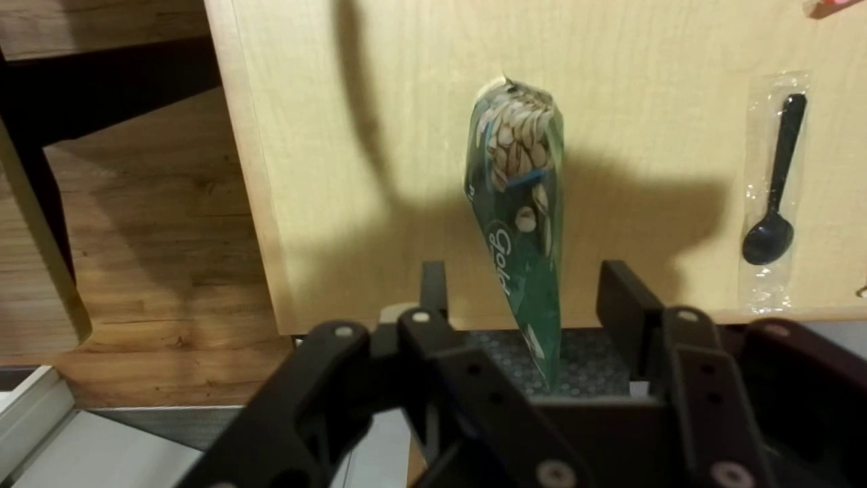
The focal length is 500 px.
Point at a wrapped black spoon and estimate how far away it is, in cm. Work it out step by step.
Position in the image: (775, 211)
Edges: (745, 190), (799, 193)
Span in pixels = √((799 - 745)² + (193 - 190)²) = 54 px
True span ≈ 4.2 cm
Depth = focal length × true span / span in pixels = 500 × 4.2 / 54 = 38.9 cm
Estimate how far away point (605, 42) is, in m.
0.345
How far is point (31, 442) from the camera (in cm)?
141.2
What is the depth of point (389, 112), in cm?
37.1
